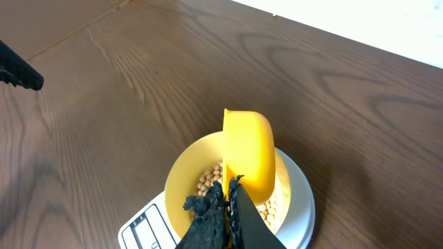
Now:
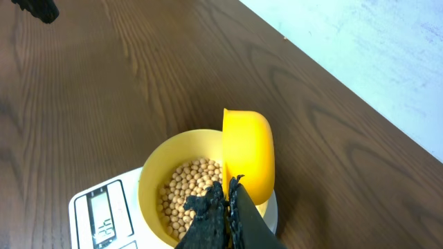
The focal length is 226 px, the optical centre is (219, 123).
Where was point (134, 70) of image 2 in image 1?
[141, 98]
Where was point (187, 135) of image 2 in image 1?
[200, 144]
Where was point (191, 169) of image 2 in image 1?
[213, 175]
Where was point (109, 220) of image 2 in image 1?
[155, 244]
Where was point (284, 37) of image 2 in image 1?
[273, 14]
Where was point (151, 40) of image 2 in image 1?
[149, 65]
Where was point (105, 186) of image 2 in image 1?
[143, 213]
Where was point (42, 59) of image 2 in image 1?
[64, 116]
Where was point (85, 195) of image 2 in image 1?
[129, 226]
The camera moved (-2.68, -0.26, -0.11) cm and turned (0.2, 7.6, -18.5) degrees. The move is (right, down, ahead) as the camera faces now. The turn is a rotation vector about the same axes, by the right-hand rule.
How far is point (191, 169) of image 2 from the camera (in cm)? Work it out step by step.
Match in image 1: (213, 175)
Lens distortion: small
With the camera's turn undone = (213, 175) rotated by (-0.2, -7.6, 18.5) degrees = (166, 167)
Disparity in x = 166 - 191 = -25 px
Pixels from centre = 166 - 219 = -53 px
Depth = (focal length * move right - pixels from centre * move ahead) / disparity = (226 * (-2.68) - (-53) * (-0.11)) / (-25) = (-605.68 - 5.83) / (-25) = -611.51 / (-25) = 24.5 cm
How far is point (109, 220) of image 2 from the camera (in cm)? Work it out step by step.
Match in image 1: (155, 244)
Lens distortion: small
With the camera's turn undone = (155, 244) rotated by (-0.2, -7.6, 18.5) degrees = (83, 219)
Disparity in x = 83 - 109 = -26 px
Pixels from centre = 83 - 219 = -136 px
Depth = (focal length * move right - pixels from centre * move ahead) / disparity = (226 * (-2.68) - (-136) * (-0.11)) / (-26) = (-605.68 - 14.96) / (-26) = -620.64 / (-26) = 23.9 cm
